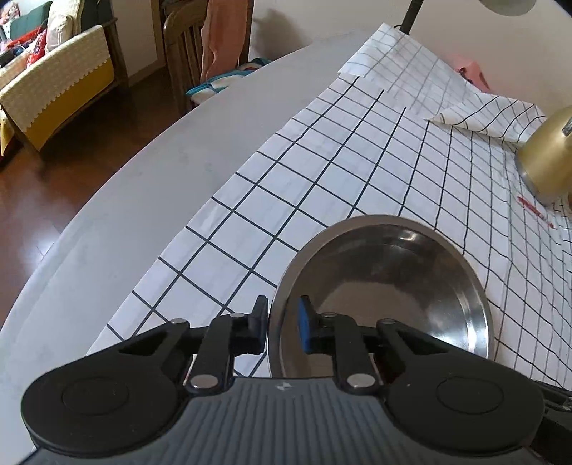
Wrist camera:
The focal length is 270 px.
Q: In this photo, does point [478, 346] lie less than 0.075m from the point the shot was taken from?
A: no
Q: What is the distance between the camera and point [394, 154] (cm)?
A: 32.9
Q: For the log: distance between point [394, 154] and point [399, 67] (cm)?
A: 26.3
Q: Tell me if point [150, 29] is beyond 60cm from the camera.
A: yes
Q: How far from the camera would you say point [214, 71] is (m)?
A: 0.777
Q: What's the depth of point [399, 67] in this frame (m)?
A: 0.423
